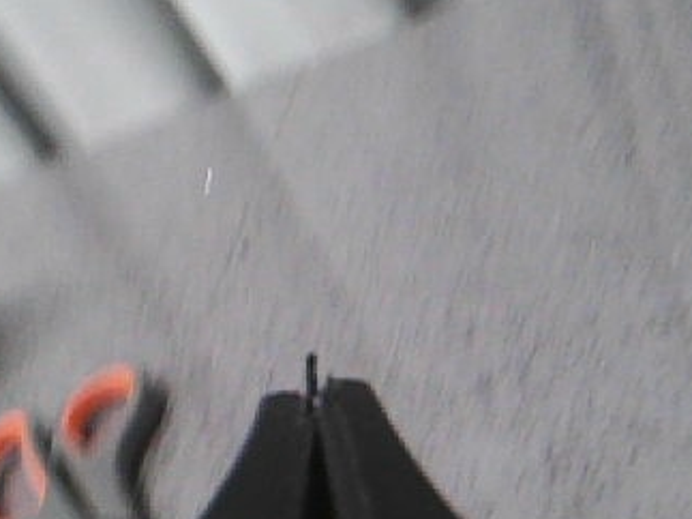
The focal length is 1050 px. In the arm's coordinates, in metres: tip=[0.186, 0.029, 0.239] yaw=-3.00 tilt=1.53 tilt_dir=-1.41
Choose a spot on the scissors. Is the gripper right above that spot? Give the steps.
Scissors: at (43, 490)
Going straight down, the gripper lands: below the picture
Gap right in the picture ≈ -0.159 m
Gap up in the picture ≈ 0.194 m
Picture right, in the arm's axes = (cos(yaw), sin(yaw)) = (cos(-3.00), sin(-3.00)) = (-0.990, -0.141)
Picture up, in the arm's axes = (-sin(yaw), cos(yaw)) = (0.141, -0.990)
Move = gap right · picture right + gap up · picture up = -0.159 · (-0.990, -0.141) + 0.194 · (0.141, -0.990) = (0.185, -0.170) m
Goal = tip + move = (0.186, 0.029) + (0.185, -0.170) = (0.371, -0.141) m
Distance to move = √(0.185² + (-0.170)²) = 0.251 m
Lined up (within 0.02 m)? 0.251 ≥ 0.02, so no
